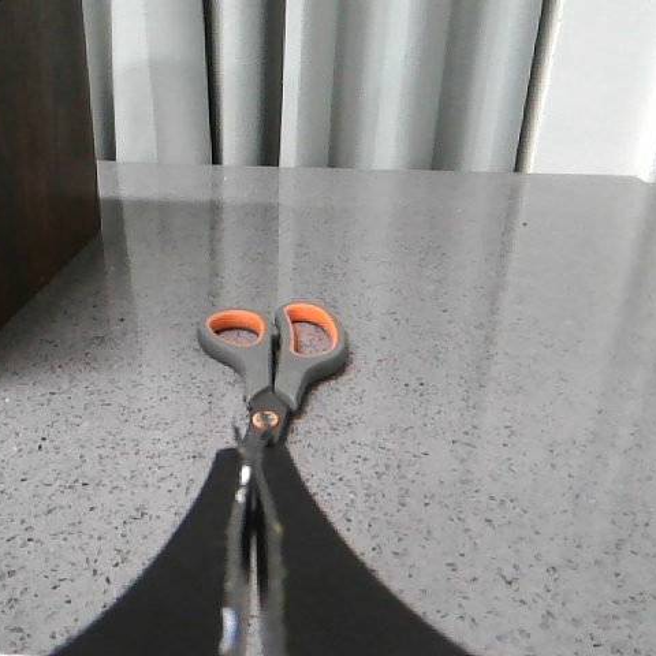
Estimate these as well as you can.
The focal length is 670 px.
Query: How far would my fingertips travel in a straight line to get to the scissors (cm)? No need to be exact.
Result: 2 centimeters.
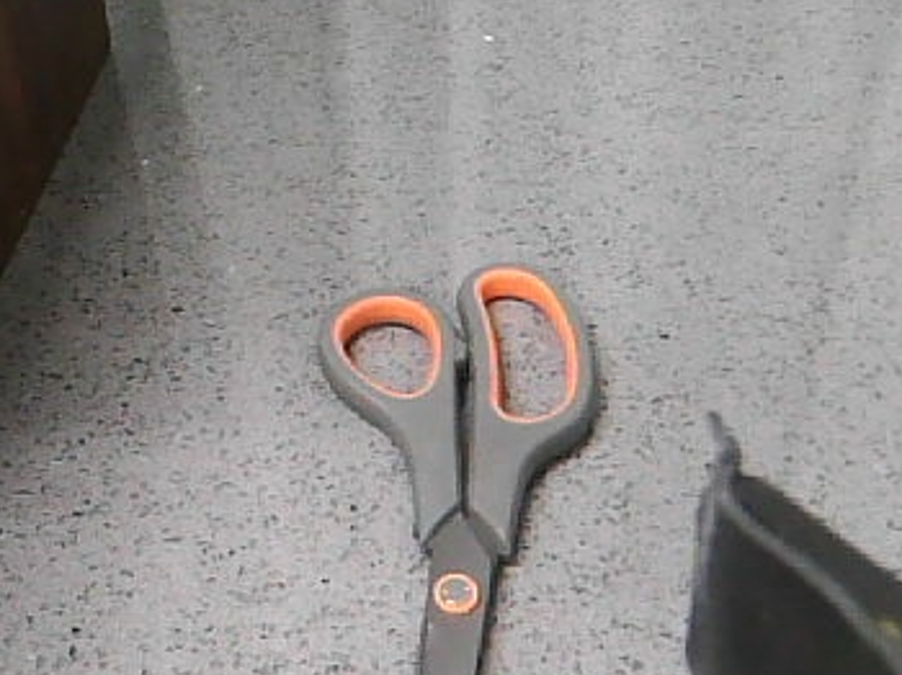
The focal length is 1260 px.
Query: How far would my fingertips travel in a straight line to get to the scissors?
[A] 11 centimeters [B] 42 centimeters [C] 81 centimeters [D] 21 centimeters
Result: D
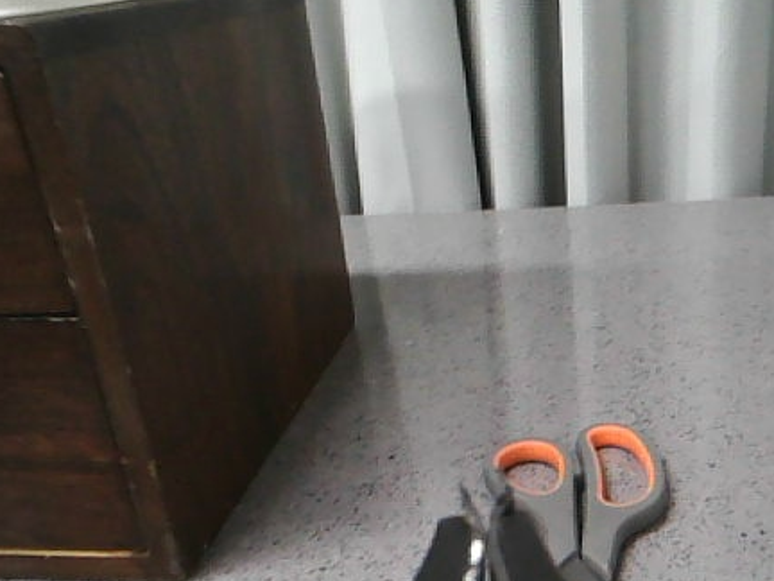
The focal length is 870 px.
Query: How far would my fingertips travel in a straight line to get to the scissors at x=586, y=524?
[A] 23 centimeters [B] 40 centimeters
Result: A
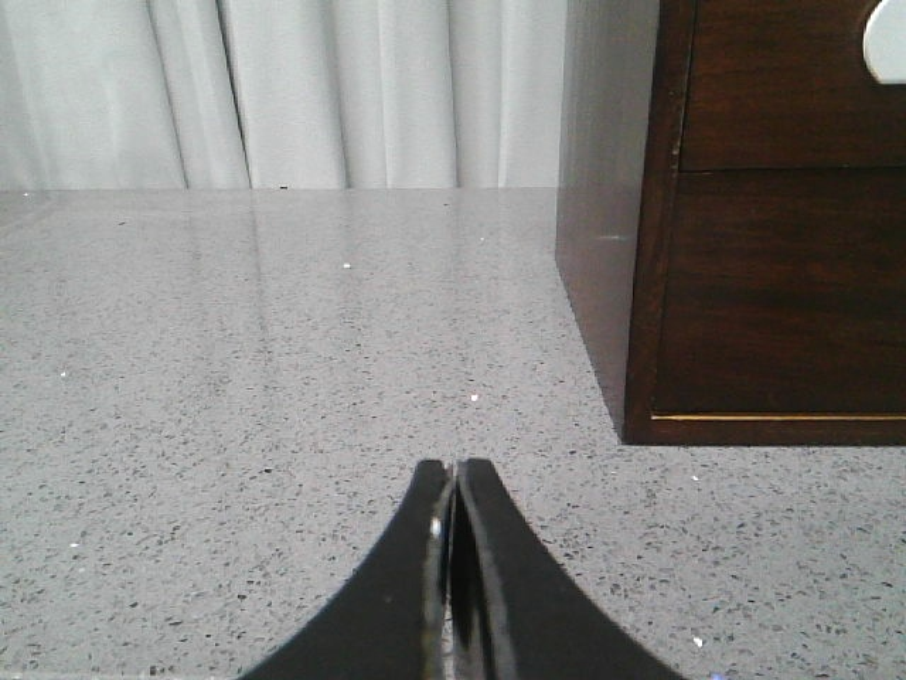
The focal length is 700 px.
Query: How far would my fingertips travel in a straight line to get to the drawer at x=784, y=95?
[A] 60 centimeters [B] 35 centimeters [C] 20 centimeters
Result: C
